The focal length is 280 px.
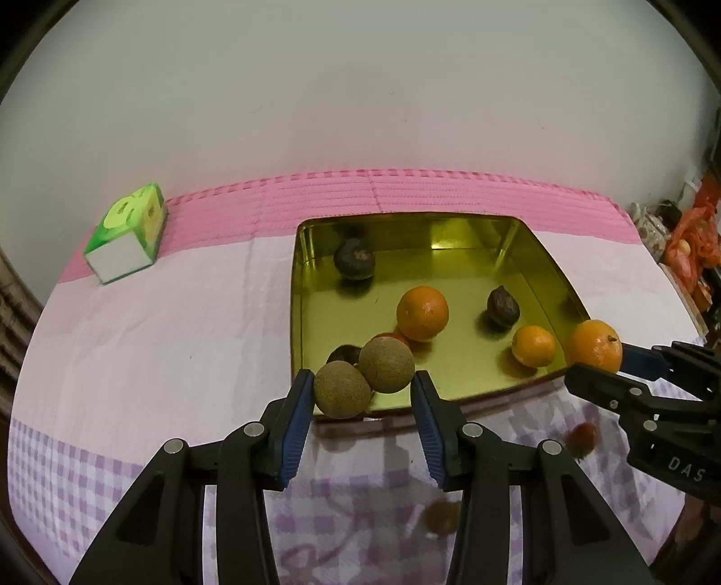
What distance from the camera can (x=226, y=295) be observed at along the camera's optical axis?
24.6 centimetres

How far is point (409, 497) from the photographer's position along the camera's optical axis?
0.146 m

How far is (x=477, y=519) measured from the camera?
0.043 meters

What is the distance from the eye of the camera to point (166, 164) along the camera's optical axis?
32.8cm

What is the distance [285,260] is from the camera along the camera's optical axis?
277 mm

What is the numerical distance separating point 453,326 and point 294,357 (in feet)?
0.454

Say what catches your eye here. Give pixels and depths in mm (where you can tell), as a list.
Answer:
- lone longan (444, 516): 136 mm
- gold-lined tin (296, 315)

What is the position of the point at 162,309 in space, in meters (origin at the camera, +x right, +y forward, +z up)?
(-0.206, 0.233, -0.005)

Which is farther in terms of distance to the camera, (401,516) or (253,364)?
(253,364)

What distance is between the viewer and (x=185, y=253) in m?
0.285

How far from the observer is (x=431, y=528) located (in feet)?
0.431

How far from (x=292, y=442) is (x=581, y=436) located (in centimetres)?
20.8

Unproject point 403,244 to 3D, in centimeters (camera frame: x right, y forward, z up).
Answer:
(4.2, 27.9, 6.2)

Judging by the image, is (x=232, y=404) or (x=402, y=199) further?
(x=402, y=199)

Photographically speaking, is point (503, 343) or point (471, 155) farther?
point (471, 155)

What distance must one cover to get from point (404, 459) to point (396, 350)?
98 millimetres

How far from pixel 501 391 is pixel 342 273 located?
0.164 metres

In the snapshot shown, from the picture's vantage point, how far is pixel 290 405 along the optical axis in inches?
3.58
